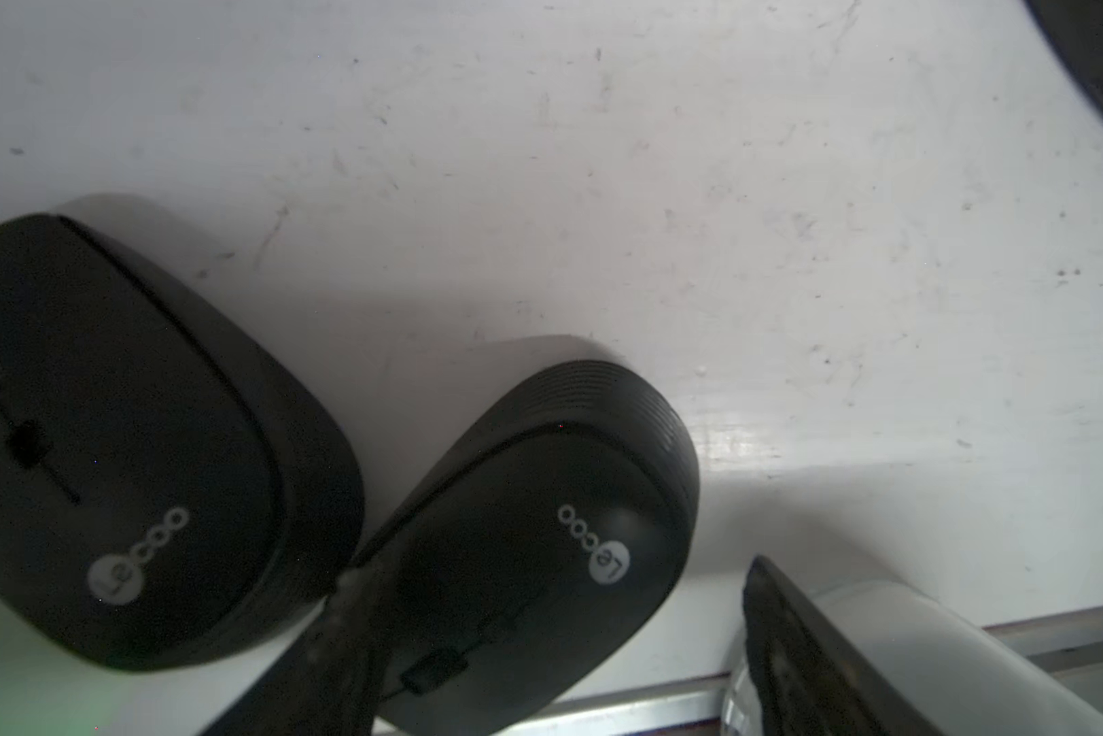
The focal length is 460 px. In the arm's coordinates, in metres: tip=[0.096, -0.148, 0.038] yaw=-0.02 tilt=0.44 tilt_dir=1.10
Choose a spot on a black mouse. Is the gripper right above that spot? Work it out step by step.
Black mouse: pixel (140, 476)
Where the gripper would land: (565, 577)
Gap right in the picture ≈ -0.077 m
Gap up in the picture ≈ 0.025 m
Picture right, in the arm's axes = (cos(yaw), sin(yaw)) = (cos(-0.02), sin(-0.02)) = (1.000, -0.020)
Picture up, in the arm's axes = (-sin(yaw), cos(yaw)) = (0.020, 1.000)
Move = gap right × picture right + gap up × picture up = -0.077 × (1.000, -0.020) + 0.025 × (0.020, 1.000) = (-0.076, 0.027) m
Target = tip + move = (0.096, -0.148) + (-0.076, 0.027) = (0.020, -0.121) m
Distance to move = √((-0.076)² + 0.027²) = 0.081 m
Lined up (within 0.02 m)? 0.081 ≥ 0.02, so no
